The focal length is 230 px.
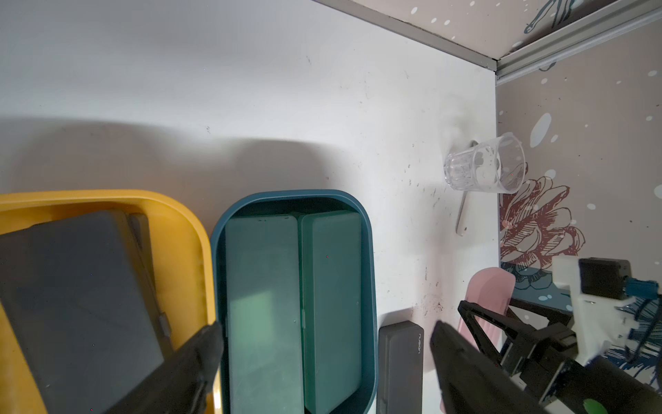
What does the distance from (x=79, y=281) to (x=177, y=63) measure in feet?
0.649

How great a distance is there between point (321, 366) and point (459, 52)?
21.88 inches

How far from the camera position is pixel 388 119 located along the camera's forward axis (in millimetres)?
357

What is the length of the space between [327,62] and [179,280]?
0.980ft

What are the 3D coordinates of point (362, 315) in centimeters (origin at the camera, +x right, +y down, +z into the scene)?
(4.1, 12.2, 26.7)

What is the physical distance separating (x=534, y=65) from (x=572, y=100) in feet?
0.334

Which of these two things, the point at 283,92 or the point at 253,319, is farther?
the point at 283,92

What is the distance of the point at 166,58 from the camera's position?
230mm

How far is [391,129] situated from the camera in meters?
0.361

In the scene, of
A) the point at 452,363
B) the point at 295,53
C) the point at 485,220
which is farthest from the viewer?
the point at 485,220

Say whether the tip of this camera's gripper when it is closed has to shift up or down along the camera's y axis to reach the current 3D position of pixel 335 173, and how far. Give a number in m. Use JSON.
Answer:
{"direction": "up", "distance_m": 0.087}

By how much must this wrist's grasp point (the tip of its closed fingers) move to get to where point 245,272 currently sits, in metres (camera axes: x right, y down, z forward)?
(-0.074, 0.009, 0.116)

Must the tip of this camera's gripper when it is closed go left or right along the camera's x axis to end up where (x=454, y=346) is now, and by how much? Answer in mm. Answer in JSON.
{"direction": "right", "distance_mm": 45}

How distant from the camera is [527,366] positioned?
0.716 feet

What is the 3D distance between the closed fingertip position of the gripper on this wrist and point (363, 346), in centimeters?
20.9

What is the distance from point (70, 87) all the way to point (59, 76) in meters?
0.011

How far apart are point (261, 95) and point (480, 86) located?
44.3 cm

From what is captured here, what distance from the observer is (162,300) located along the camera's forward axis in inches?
8.73

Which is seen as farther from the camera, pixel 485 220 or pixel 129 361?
pixel 485 220

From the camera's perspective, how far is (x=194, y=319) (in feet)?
0.769

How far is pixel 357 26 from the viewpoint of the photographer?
0.334 metres

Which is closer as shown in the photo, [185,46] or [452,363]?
[452,363]

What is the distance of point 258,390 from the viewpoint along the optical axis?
212 mm

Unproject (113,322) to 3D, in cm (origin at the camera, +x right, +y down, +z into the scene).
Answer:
(-15.0, 7.9, 16.3)

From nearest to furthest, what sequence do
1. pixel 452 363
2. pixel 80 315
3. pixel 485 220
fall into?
pixel 452 363 → pixel 80 315 → pixel 485 220

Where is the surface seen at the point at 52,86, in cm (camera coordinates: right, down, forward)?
(-23.0, -9.1, 19.3)

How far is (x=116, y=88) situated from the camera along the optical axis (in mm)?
212
